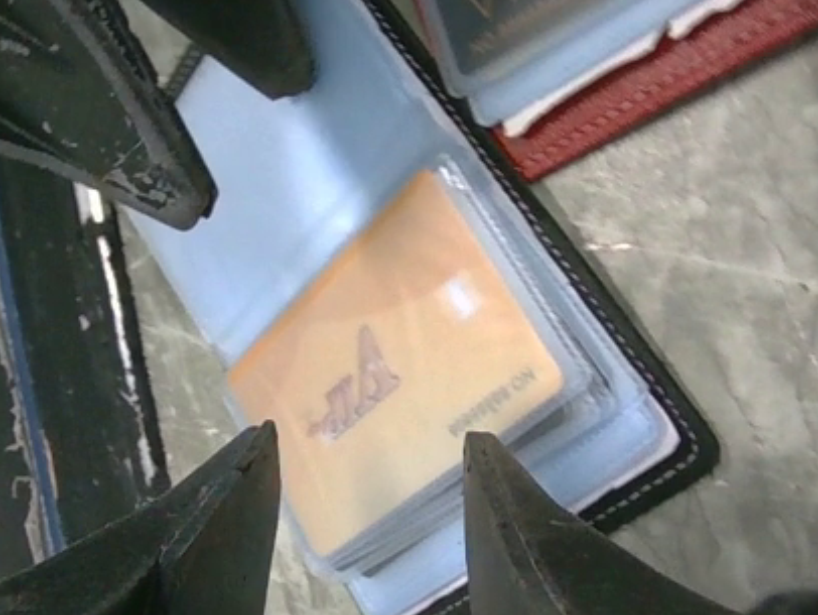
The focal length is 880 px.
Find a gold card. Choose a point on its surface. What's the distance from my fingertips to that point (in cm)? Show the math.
Where the fingertips would meet: at (366, 449), depth ≈ 14.9 cm
Gold card: at (399, 361), depth ≈ 19.2 cm
Ahead = object depth - fingertip depth = 19.2 - 14.9 = 4.3 cm
Right of the fingertips ≈ 0.6 cm
Down from the fingertips ≈ -1.4 cm
Distance = √(ahead² + right² + down²) = √(4.3² + 0.6² + (-1.4)²) = 4.6 cm
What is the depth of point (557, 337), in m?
0.168
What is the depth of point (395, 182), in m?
0.192
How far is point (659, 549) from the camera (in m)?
0.175
